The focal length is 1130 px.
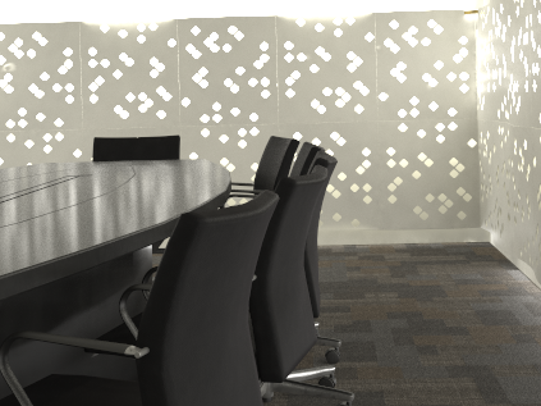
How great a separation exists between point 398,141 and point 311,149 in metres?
3.04

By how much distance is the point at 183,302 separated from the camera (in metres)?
1.81

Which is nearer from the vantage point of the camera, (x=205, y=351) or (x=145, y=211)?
(x=205, y=351)

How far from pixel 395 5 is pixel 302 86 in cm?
76

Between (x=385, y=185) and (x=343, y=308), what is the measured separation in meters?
1.96

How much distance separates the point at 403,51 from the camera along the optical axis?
6.73m

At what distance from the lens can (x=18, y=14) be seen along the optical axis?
274 inches

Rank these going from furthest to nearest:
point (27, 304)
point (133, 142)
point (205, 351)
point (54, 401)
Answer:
point (133, 142)
point (27, 304)
point (54, 401)
point (205, 351)

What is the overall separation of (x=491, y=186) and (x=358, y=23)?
1.25 m

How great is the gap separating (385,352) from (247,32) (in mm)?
3123

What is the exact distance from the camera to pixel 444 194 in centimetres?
680

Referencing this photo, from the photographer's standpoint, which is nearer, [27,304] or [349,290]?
[27,304]

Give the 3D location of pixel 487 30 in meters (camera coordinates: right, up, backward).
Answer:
(1.21, 0.96, -6.26)

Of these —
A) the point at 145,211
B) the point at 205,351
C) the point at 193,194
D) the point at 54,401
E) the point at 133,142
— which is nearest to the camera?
the point at 205,351

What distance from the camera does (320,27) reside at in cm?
689

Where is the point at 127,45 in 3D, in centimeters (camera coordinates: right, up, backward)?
(-87, 95, -682)

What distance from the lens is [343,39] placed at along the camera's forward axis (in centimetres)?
675

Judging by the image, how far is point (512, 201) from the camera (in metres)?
5.59

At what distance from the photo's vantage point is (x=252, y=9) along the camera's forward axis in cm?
690

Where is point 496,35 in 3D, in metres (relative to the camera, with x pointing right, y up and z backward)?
(1.18, 0.87, -5.84)

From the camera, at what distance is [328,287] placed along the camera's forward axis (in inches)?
217

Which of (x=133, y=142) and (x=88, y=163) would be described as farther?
(x=133, y=142)

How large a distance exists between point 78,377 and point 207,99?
15.3 feet
